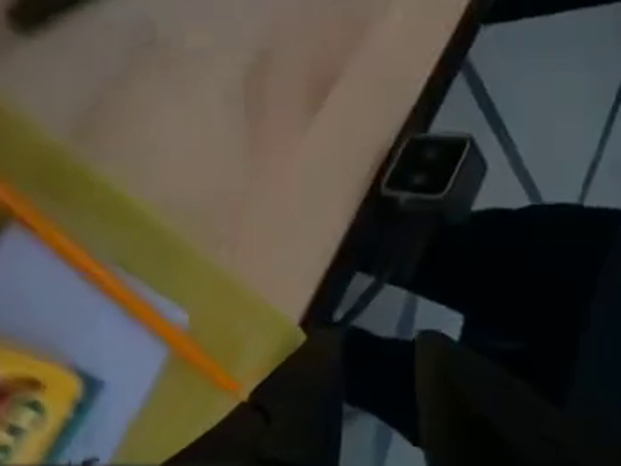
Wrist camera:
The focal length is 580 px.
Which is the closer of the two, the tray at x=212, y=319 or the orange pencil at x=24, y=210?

The orange pencil

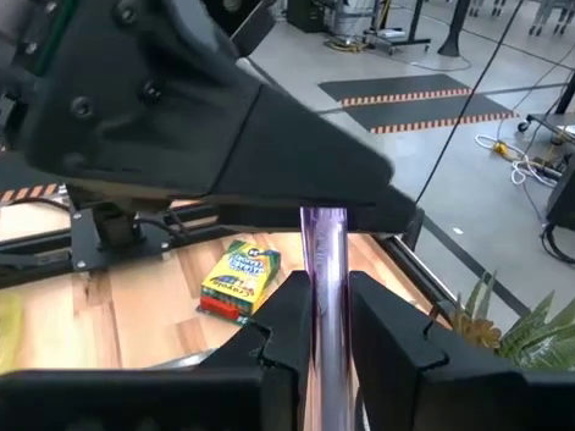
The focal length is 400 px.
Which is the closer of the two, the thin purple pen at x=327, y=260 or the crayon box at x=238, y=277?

The thin purple pen

